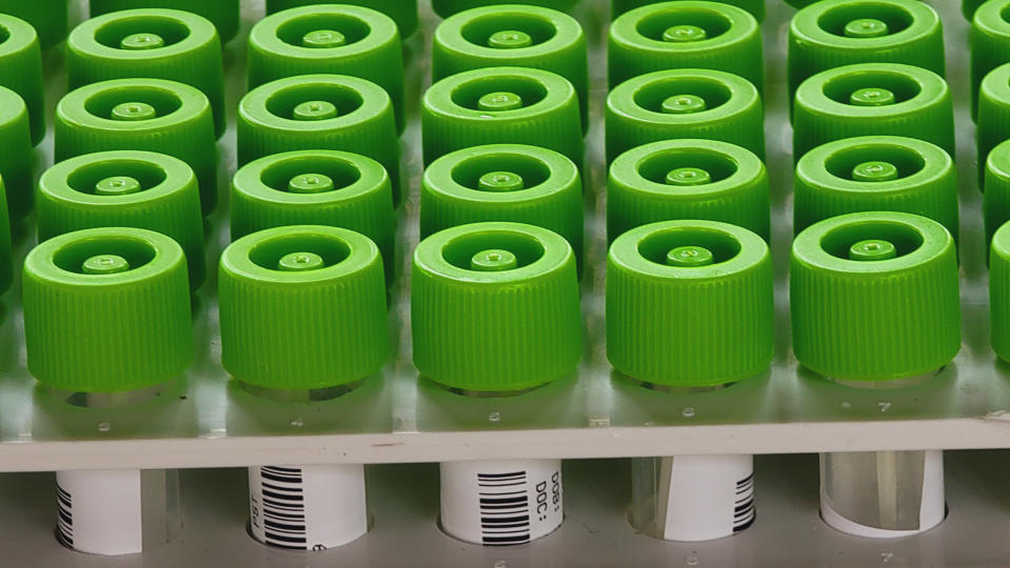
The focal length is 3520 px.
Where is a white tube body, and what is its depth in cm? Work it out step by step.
Pixel: (501, 501)
Edges: (441, 503), (562, 498)
Span in pixels = sqrt((562 - 441)^2 + (503 - 498)^2) = 121 px
Physical span ≈ 1.3 cm
Depth = focal length * physical span / span in pixels = 3520 * 1.3 / 121 = 37.8 cm
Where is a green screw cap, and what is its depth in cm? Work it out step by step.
Pixel: (495, 306)
Edges: (411, 279), (581, 338)
Span in pixels = sqrt((581 - 411)^2 + (338 - 279)^2) = 180 px
Physical span ≈ 1.8 cm
Depth = focal length * physical span / span in pixels = 3520 * 1.8 / 180 = 35.2 cm
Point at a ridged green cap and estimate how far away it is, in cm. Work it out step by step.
Pixel: (875, 296)
Edges: (791, 296), (957, 298)
Span in pixels = sqrt((957 - 791)^2 + (298 - 296)^2) = 166 px
Physical span ≈ 1.7 cm
Depth = focal length * physical span / span in pixels = 3520 * 1.7 / 166 = 36.0 cm
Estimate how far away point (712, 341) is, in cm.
35.8
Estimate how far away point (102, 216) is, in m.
0.375
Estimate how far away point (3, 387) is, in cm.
36.7
